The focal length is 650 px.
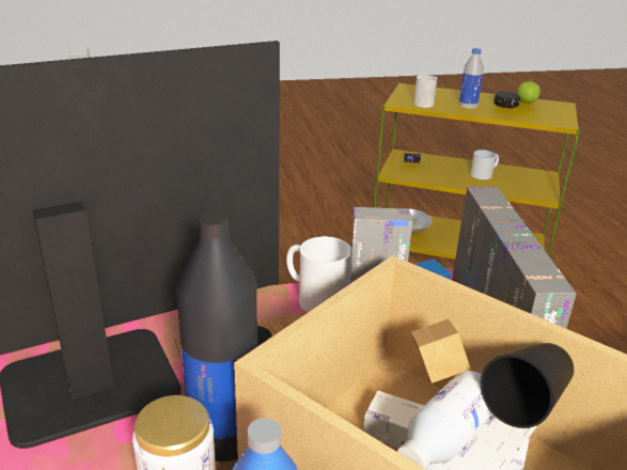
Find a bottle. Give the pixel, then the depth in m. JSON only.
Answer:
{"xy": [216, 326], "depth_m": 0.689}

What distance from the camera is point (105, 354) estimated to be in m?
0.851

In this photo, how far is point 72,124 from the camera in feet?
2.381

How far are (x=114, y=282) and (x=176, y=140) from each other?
0.668 ft

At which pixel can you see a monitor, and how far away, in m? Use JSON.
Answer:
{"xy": [108, 216], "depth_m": 0.795}

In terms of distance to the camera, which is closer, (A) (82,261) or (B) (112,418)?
(A) (82,261)

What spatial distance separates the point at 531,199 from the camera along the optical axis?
2.220 meters

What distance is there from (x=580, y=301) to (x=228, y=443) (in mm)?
2217

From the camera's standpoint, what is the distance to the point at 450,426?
0.651 meters

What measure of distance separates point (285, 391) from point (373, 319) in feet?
0.854

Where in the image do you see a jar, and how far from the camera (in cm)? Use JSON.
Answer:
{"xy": [174, 449], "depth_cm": 67.6}

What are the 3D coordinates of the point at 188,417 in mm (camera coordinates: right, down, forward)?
(-137, 199, 712)

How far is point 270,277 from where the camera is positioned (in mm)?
959

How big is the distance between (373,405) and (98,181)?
434mm

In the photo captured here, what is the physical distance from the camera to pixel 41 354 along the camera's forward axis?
3.124 ft

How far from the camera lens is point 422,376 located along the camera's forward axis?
3.035 ft

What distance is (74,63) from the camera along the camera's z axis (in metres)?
0.698

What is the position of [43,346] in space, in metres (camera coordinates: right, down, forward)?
(-0.402, 0.166, 0.967)

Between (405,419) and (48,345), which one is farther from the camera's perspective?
(48,345)

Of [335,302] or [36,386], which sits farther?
[36,386]
